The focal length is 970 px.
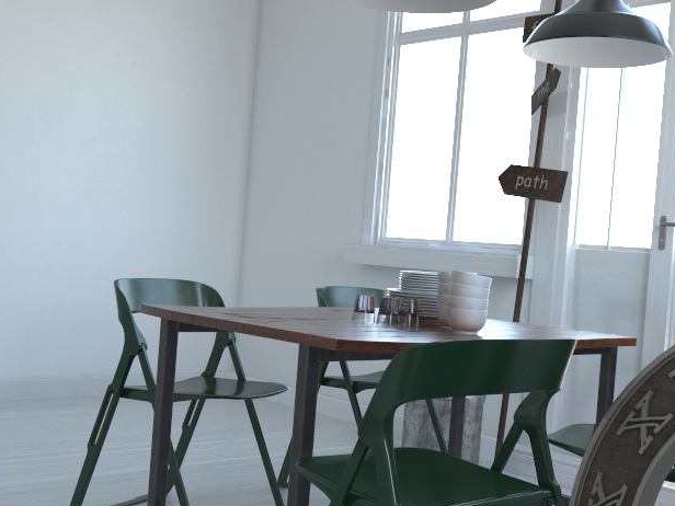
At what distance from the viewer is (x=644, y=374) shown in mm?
2326

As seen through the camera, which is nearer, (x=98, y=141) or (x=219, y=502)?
(x=219, y=502)

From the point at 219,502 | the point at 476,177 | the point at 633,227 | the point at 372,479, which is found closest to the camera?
the point at 372,479

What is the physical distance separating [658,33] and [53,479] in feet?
11.1

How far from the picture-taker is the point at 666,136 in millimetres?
4985

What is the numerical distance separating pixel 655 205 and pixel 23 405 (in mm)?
4136

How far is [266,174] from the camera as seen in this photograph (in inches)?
298

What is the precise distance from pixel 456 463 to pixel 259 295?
4.84m

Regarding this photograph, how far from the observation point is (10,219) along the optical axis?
6529 mm

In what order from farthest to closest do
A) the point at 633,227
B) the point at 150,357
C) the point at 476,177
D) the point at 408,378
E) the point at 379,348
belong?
1. the point at 150,357
2. the point at 476,177
3. the point at 633,227
4. the point at 379,348
5. the point at 408,378

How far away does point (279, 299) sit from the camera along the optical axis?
7.37 metres

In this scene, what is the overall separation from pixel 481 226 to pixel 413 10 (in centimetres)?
235

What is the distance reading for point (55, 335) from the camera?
6.78 meters

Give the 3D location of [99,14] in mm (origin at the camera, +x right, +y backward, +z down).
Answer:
(-1671, -6871, -1672)

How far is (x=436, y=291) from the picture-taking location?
3.69 meters

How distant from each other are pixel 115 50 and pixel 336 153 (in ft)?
5.70

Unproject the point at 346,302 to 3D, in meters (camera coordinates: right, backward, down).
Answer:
(0.05, -4.89, 0.25)

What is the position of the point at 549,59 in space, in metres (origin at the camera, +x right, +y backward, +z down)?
(1.01, -4.60, -0.92)

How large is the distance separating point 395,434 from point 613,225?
2038 millimetres

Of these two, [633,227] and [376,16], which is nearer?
[633,227]

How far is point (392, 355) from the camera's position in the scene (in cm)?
303

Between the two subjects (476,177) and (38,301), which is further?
(38,301)

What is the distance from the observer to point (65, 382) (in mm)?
6819
